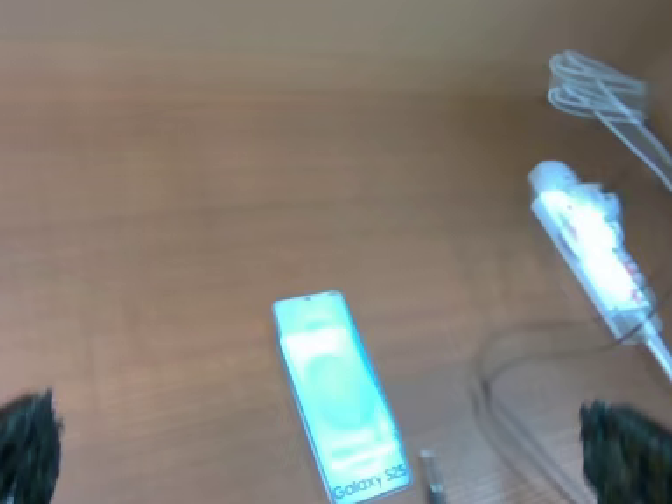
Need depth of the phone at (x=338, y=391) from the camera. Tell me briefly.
In camera coordinates, the phone at (x=338, y=391) has a depth of 46.4 centimetres.
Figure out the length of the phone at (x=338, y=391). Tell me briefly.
The estimated length of the phone at (x=338, y=391) is 17.2 centimetres.
